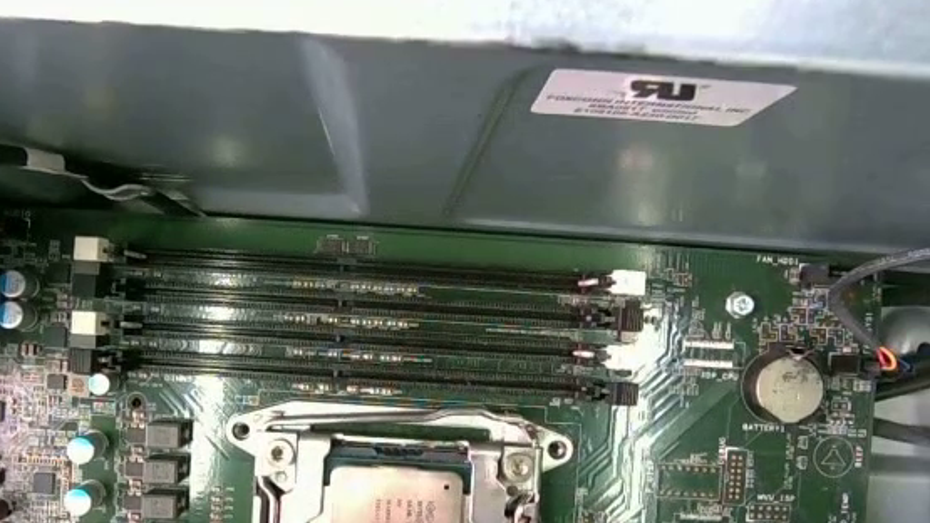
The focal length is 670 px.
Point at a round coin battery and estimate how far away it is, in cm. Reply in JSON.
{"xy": [781, 384], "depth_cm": 19.2}
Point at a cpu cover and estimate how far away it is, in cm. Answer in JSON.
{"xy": [513, 488], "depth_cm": 19.2}
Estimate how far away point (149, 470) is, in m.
0.190
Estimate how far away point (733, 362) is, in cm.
19.8
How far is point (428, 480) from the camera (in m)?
0.189
